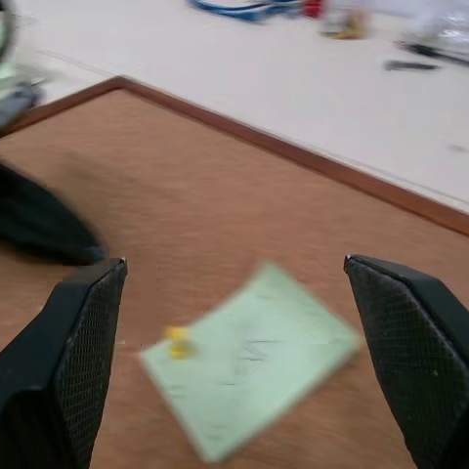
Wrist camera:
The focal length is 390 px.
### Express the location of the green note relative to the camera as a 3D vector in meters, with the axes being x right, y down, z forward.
(0.023, 0.049, 0.159)

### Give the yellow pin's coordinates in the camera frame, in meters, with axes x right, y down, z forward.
(-0.008, 0.044, 0.161)

